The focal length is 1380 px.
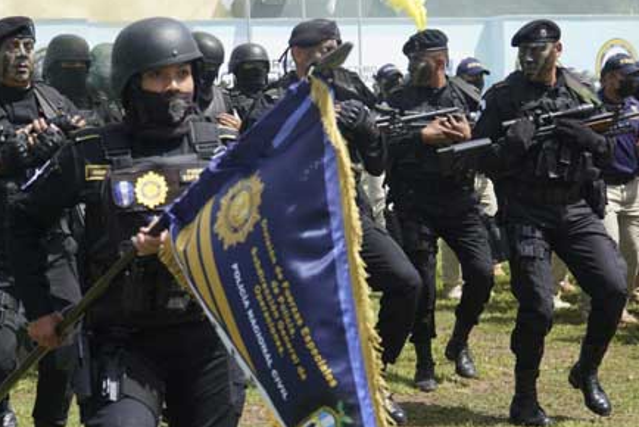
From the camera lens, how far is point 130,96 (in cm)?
475

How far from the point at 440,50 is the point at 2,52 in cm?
363

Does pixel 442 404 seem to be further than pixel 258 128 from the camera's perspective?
Yes

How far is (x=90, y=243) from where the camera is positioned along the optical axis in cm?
476

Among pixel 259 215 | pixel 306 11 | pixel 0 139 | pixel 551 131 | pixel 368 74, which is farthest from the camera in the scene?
pixel 306 11

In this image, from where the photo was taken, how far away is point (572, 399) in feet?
31.5

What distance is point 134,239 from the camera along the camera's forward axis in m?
4.34

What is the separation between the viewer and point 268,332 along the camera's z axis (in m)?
3.67

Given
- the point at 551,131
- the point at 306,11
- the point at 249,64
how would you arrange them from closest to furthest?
the point at 551,131 → the point at 249,64 → the point at 306,11

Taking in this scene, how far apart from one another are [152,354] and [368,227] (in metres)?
3.76

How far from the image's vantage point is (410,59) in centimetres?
979

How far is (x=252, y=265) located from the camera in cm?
376

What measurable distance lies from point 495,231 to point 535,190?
83.2 inches

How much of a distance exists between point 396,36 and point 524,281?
19.3m

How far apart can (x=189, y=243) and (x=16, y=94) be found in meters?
3.45

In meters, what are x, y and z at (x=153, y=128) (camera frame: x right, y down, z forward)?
(-0.57, -0.29, 4.71)

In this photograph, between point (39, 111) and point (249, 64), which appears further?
point (249, 64)

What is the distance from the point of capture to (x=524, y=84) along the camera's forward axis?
8.63 meters

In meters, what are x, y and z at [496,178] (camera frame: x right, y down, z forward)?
(1.10, -0.21, 8.59)

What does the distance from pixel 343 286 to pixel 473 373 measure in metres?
7.03

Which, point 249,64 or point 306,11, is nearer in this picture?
point 249,64

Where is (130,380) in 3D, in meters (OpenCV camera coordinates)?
(-0.62, 0.54, 4.47)

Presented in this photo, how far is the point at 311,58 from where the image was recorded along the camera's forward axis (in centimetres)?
795
